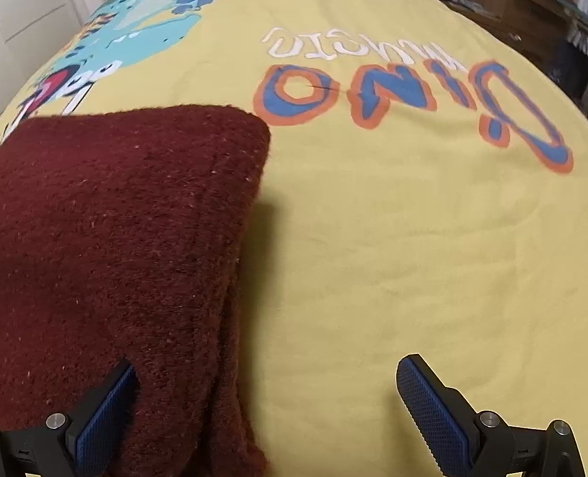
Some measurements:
The bedspread at <425, 254> sits 16.4 centimeters from the camera.
In this image, the depth of the surface at <399, 47> is roughly 32.8 centimeters.
The surface at <75, 288> lies at roughly 9.9 centimeters from the camera.
